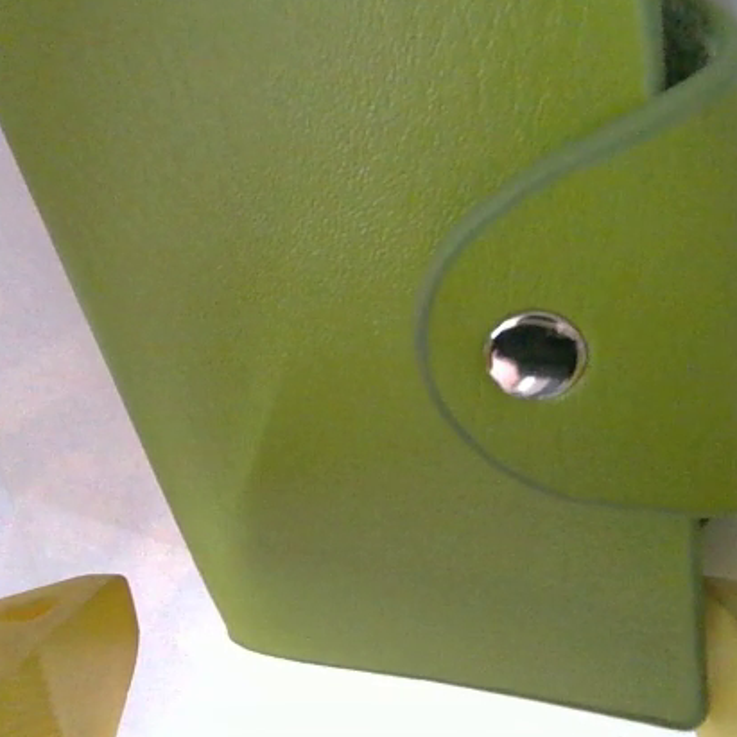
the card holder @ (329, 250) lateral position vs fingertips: 0.3 in left
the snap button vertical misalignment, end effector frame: 1.6 in up
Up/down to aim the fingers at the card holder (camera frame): Up
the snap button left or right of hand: Right
